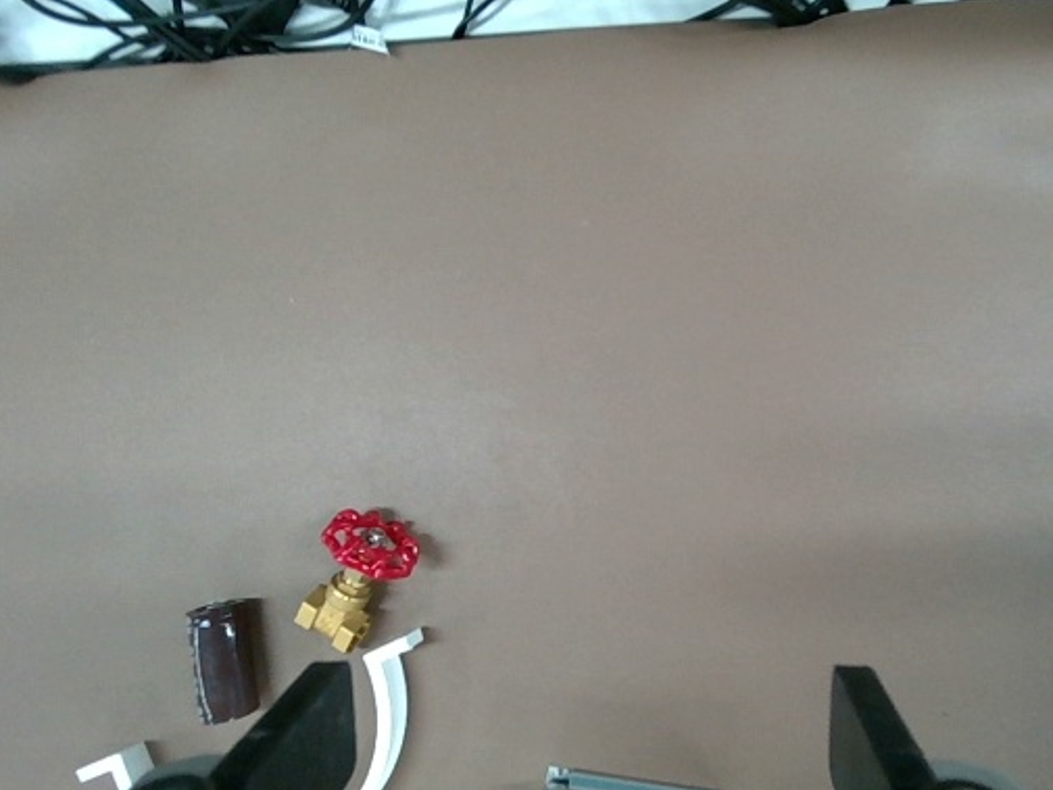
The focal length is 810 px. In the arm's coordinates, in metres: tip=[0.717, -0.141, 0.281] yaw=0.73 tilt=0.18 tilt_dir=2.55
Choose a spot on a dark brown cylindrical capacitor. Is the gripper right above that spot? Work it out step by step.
Dark brown cylindrical capacitor: pixel (222, 634)
Going straight down, the gripper lands at: (649, 559)
Gap right in the picture ≈ -0.233 m
Gap up in the picture ≈ -0.037 m
Picture right, in the arm's axes = (cos(yaw), sin(yaw)) = (cos(0.73), sin(0.73)) = (0.745, 0.667)
Picture up, in the arm's axes = (-sin(yaw), cos(yaw)) = (-0.667, 0.745)
Move = gap right × picture right + gap up × picture up = -0.233 × (0.745, 0.667) + (-0.037) × (-0.667, 0.745) = (-0.149, -0.183) m
Target = tip + move = (0.717, -0.141) + (-0.149, -0.183) = (0.568, -0.324) m
Distance to move = √((-0.149)² + (-0.183)²) = 0.236 m
Lined up (within 0.02 m)? 0.236 ≥ 0.02, so no
